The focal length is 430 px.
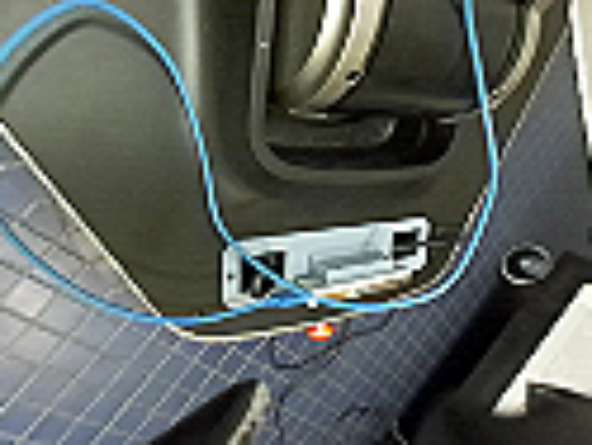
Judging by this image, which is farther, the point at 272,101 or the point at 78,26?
the point at 272,101

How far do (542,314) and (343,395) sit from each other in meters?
0.533

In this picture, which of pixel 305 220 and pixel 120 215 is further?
pixel 305 220

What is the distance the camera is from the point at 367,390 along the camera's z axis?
3.503 ft

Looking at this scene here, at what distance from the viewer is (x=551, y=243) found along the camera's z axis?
54.48 inches

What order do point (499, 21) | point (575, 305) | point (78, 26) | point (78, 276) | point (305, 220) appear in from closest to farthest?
point (78, 26), point (499, 21), point (305, 220), point (78, 276), point (575, 305)

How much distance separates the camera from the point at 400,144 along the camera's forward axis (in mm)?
401

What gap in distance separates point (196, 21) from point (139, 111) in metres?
0.064

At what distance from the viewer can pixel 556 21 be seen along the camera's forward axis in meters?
0.459

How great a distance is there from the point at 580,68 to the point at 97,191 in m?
1.299

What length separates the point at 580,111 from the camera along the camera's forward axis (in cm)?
121.2

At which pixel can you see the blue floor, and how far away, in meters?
(26, 343), 0.577 meters

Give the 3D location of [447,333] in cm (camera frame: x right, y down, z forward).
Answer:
(43.5, 32.0, 119.4)

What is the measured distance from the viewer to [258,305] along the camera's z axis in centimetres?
30.9

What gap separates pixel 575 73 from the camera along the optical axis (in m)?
1.133

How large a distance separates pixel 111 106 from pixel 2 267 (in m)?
0.405

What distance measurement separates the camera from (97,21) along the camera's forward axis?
23.4cm

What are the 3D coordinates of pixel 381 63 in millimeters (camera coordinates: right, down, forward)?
(48, -88, 238)
